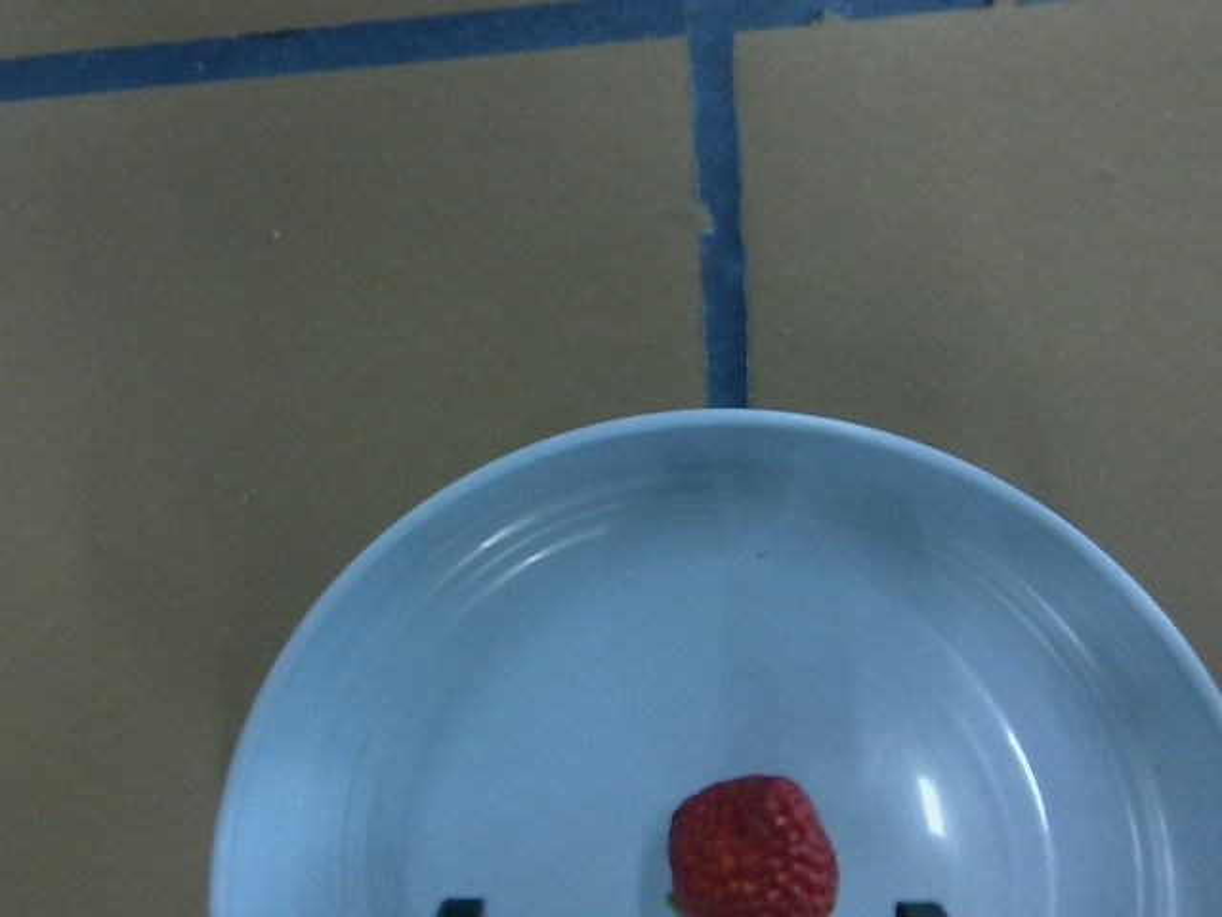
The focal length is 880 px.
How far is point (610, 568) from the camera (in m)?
0.183
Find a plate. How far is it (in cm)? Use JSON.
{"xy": [478, 631], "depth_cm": 18.4}
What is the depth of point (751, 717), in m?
0.184
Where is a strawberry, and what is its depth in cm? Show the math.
Position in the image: (751, 847)
Edges: (669, 845), (831, 845)
Size in the image = 831 - 669 = 162 px
Real size ≈ 3.3 cm
Distance from the camera = focal length * real size / size in the image = 880 * 3.3 / 162 = 17.9 cm
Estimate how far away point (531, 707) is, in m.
0.187
